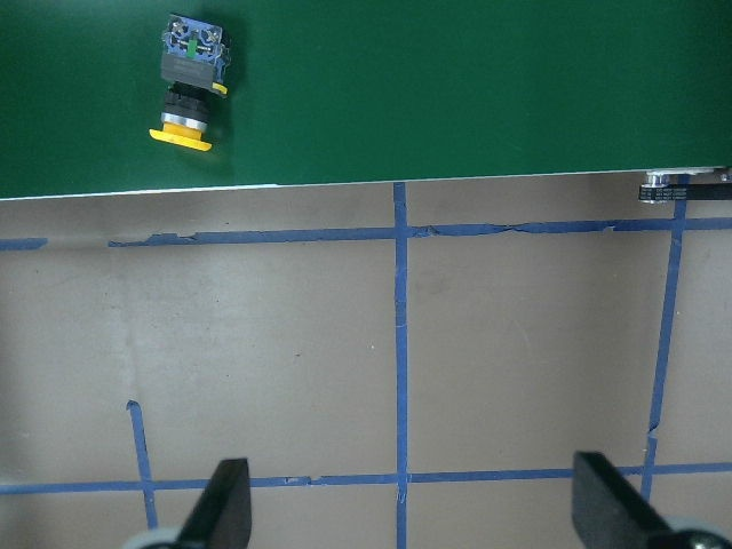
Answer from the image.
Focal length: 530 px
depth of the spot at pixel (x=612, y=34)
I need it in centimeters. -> 34.9
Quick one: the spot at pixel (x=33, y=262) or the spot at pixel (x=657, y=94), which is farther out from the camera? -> spot at pixel (x=33, y=262)
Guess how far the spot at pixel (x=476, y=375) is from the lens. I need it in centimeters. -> 48.4
